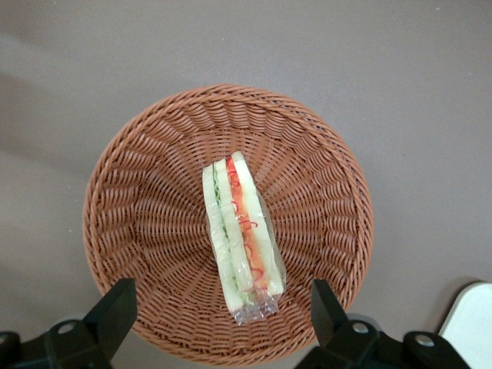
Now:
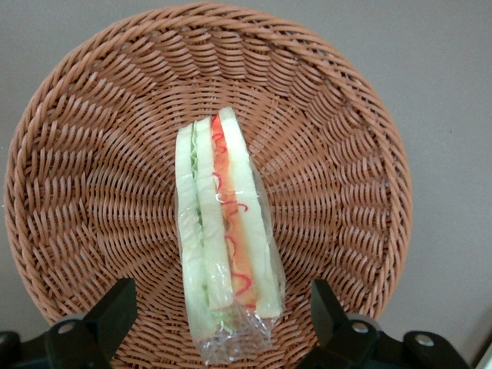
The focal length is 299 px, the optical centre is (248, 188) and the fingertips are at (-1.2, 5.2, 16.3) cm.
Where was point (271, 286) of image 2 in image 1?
[276, 275]
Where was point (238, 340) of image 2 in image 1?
[258, 309]
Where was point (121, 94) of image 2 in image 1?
[159, 145]
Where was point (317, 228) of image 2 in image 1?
[308, 234]
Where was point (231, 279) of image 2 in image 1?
[251, 271]
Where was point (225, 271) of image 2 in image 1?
[247, 267]
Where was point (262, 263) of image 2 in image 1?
[269, 260]
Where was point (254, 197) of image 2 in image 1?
[261, 217]
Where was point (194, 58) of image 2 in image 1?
[211, 117]
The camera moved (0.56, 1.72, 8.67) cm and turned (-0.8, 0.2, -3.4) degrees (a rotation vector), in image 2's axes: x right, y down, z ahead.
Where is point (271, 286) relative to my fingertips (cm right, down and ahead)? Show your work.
In image 1: (276, 275)
Lens distortion: small, but there's too little parallax to triangulate reliably
Estimated depth ≈ 14.9 cm
Right of the camera = (x − centre x) × depth / focal length = (271 − 248) × 14.9 / 299 = 1.1 cm
Down from the camera = (y − centre y) × depth / focal length = (286 − 188) × 14.9 / 299 = 4.9 cm
Offset = (right, down, depth) − fingertips = (1.1, 4.9, 14.9) − (-1.2, 5.2, 16.3) = (2.3, -0.3, -1.4) cm
Would the fingertips close on that exact spot? maybe
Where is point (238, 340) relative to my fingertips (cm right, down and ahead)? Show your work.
In image 1: (258, 309)
Lens distortion: small
With the camera's turn undone = (258, 309) rotated by (0.8, -0.2, 3.4) degrees = (250, 305)
Parallax in y = 305 − 340 = -35 px
Pixels from centre = 305 − 188 = 117 px
Depth = (focal length × move down − pixels from centre × move ahead) / parallax = (299 × 1.72 − 117 × 8.67) / (-35) = (514.28 − 1014.39) / (-35) = -500.11 / (-35) = 14.3 cm
Right of the camera = (x − centre x) × depth / focal length = (238 − 248) × 14.3 / 299 = -0.5 cm
Down from the camera = (y − centre y) × depth / focal length = (340 − 188) × 14.3 / 299 = 7.3 cm
Offset = (right, down, depth) − fingertips = (-0.5, 7.3, 14.3) − (-1.2, 5.2, 16.3) = (0.7, 2.1, -2.0) cm
Would the fingertips close on that exact spot? maybe
